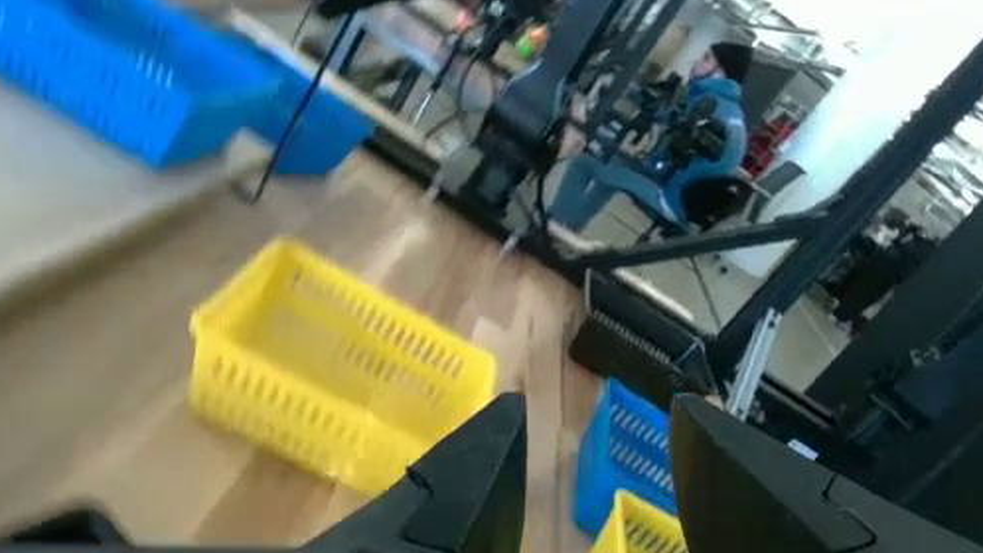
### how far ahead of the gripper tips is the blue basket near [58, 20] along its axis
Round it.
0.27 metres

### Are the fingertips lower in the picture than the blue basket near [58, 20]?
yes

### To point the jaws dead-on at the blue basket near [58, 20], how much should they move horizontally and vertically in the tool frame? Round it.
0.27 metres left / 0.09 metres up

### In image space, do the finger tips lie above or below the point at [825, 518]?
above

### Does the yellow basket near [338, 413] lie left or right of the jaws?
left

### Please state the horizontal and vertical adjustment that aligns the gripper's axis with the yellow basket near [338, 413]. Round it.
0.11 metres left / 0.09 metres down

